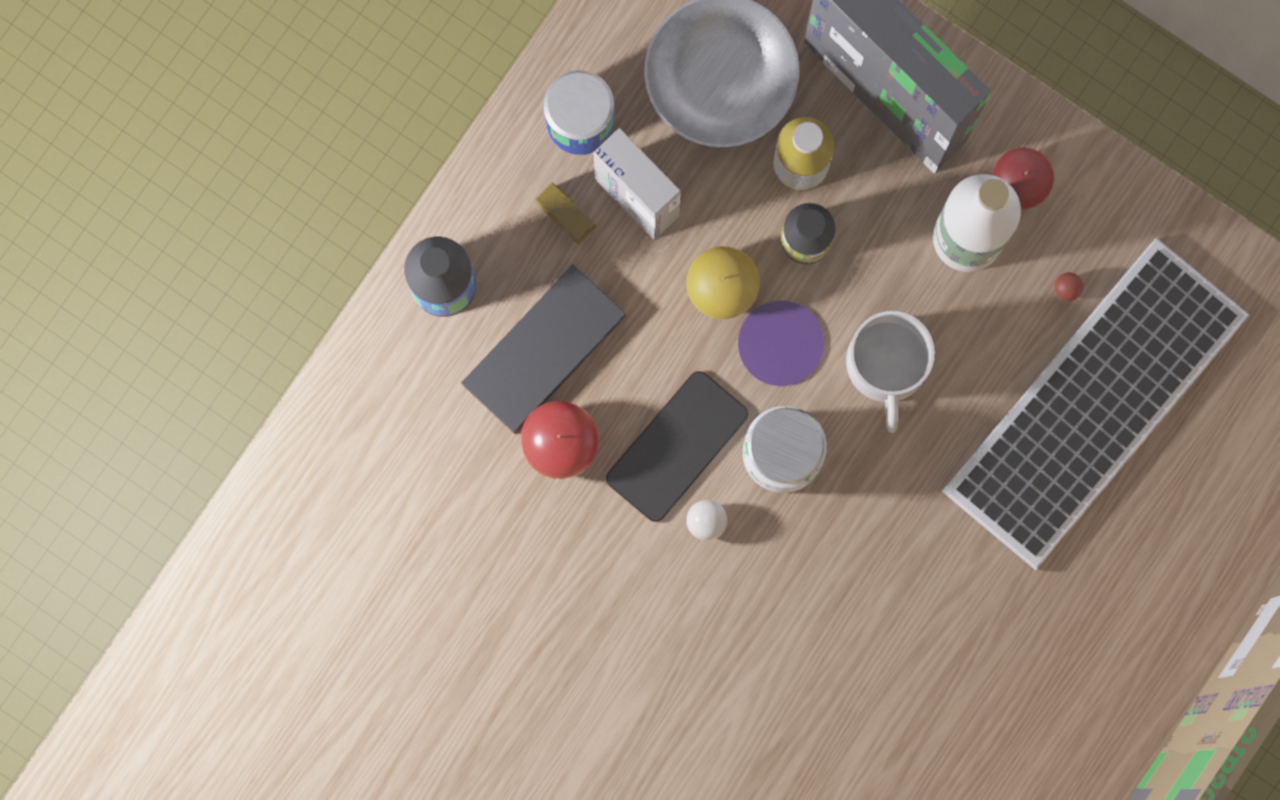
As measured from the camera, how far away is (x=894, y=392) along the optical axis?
3.966 metres

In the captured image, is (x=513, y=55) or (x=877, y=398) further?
(x=513, y=55)

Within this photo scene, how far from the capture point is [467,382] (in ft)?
13.197

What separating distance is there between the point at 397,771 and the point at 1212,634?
0.881 m

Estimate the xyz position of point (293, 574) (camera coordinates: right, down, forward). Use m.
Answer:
(-0.370, 0.187, 4.027)

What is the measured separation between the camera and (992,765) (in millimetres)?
4006

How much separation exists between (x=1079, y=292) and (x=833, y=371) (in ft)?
0.906

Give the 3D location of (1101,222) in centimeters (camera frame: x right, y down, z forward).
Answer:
(49.8, -19.2, 406.4)

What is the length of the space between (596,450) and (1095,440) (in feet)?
1.750

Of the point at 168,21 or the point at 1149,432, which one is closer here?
the point at 1149,432

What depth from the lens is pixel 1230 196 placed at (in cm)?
469.4

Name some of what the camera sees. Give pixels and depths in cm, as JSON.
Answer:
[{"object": "bottle", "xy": [808, 233], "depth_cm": 394.8}, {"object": "box", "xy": [637, 184], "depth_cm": 388.9}]

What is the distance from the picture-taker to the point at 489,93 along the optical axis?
470.9cm

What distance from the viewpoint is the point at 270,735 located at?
4.010 m

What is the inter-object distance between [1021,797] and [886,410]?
17.14 inches

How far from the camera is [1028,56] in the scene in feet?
15.461

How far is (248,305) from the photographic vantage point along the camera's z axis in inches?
184.34
